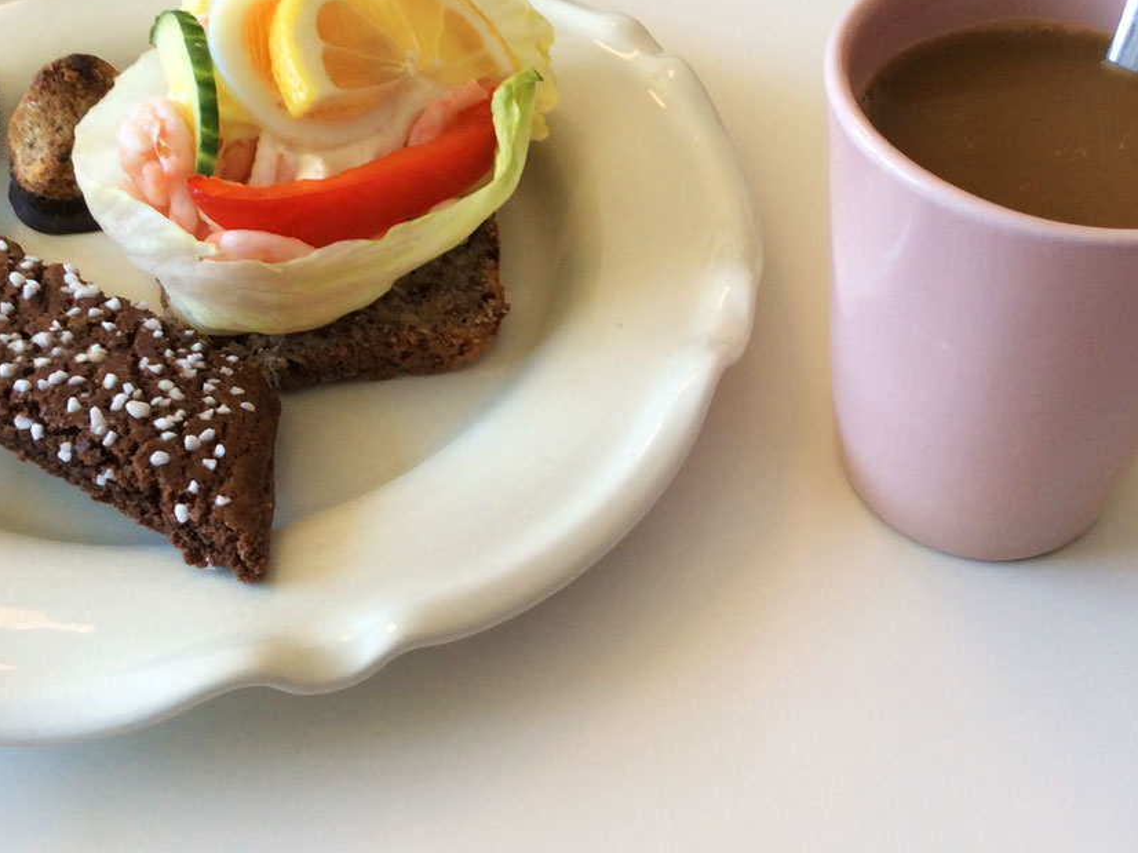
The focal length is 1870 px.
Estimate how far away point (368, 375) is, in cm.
47.0
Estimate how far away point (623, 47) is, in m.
0.52
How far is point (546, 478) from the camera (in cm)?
41.6
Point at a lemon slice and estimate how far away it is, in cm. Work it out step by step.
Location: (375, 35)
Opposite edges: (269, 46), (493, 29)
Size in pixels = sqrt((493 - 269)^2 + (46 - 29)^2) = 225 px
Physical size ≈ 5.9 cm
Depth = focal length * physical size / size in pixels = 1870 * 5.9 / 225 = 49.0 cm
